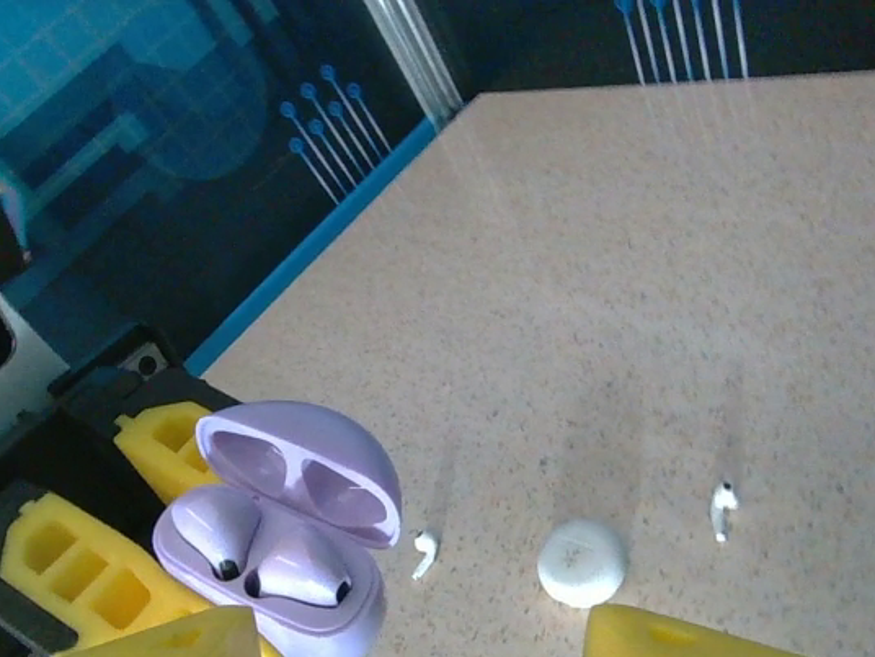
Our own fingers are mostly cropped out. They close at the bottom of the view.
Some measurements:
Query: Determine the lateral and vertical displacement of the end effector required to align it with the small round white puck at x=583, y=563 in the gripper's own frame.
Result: right 92 millimeters, down 163 millimeters
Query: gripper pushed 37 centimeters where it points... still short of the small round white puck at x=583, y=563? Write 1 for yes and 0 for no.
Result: 0
